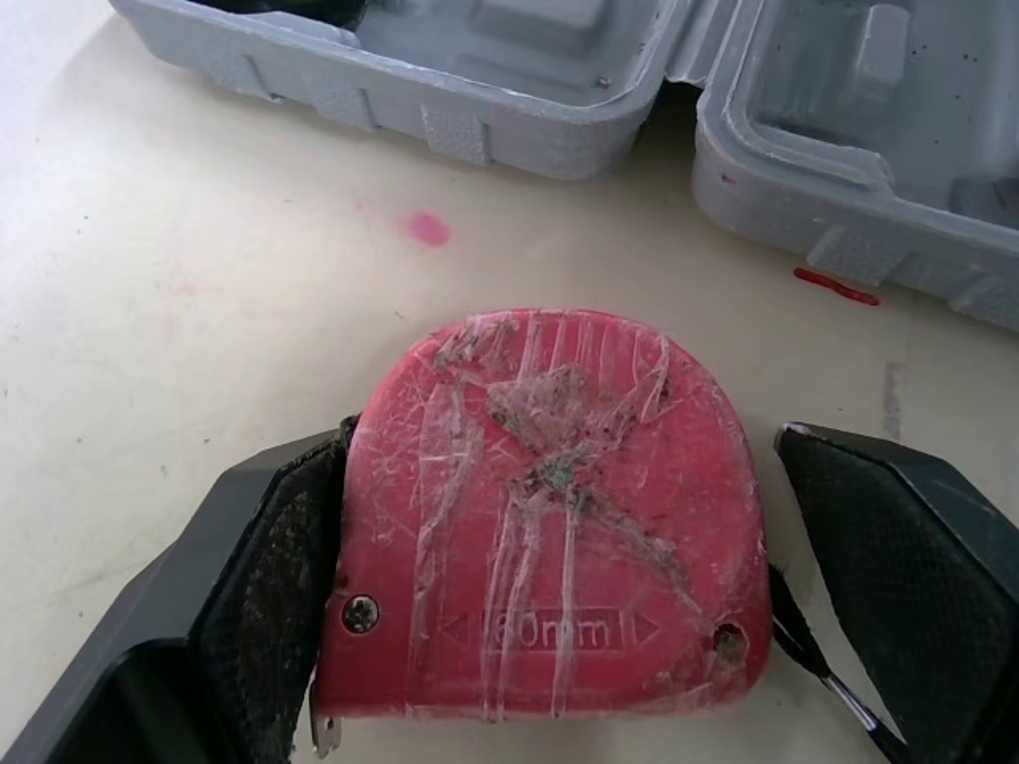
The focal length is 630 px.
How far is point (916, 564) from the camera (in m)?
0.068
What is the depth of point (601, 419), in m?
0.087
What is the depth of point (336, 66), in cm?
10.7
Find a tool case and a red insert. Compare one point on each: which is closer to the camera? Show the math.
Tool case: at (857, 120), depth ≈ 11.7 cm
Red insert: at (553, 537), depth ≈ 8.0 cm
Depths: 8.0 < 11.7
Closer: red insert
